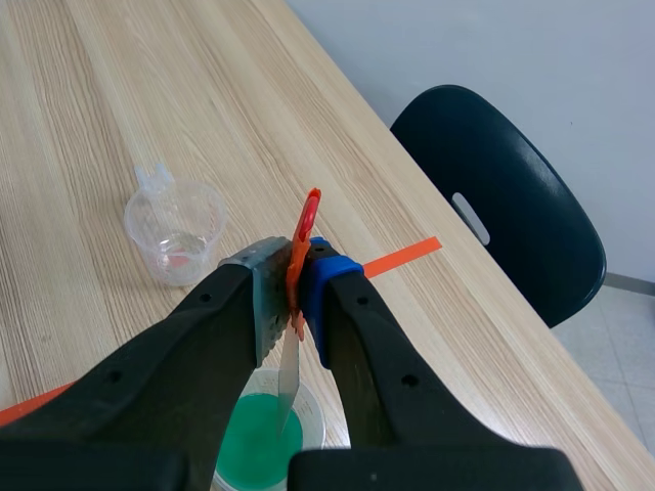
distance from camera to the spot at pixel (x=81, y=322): 39.0 cm
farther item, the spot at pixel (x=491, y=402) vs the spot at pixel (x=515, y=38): the spot at pixel (x=515, y=38)
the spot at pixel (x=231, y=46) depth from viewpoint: 68.6 cm
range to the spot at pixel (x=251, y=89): 63.7 cm
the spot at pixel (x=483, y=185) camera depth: 64.8 cm
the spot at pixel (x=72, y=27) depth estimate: 61.3 cm
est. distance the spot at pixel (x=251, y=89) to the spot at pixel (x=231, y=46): 11.5 cm
